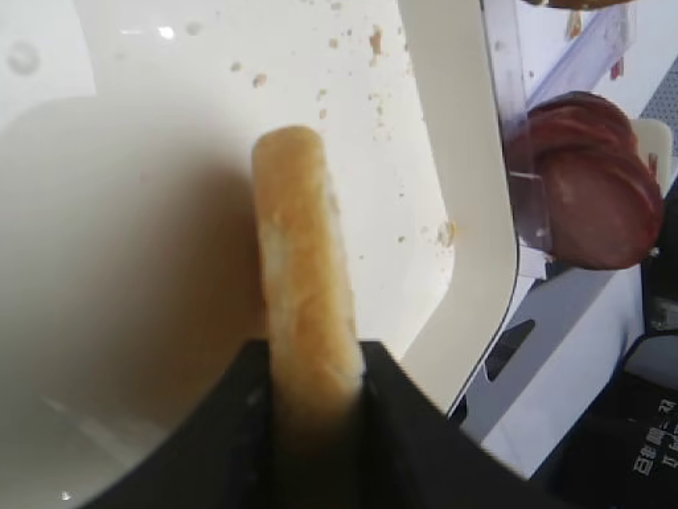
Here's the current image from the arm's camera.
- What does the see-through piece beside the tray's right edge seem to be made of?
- Clear plastic
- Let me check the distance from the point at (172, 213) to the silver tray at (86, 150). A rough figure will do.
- about 27 mm
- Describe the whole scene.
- A long golden-brown piece of food is seen close up over a pale, crumb-scattered tray, with blurry dark gripper parts at the bottom. To the right are shiny reddish-brown rounded pieces next to clear plastic. Black and white items with some printed characters sit in the lower right.
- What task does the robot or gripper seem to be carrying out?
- It seems to be handling a piece of food over a pale tray.
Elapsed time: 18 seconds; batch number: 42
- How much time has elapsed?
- The elapsed time is 18 seconds.
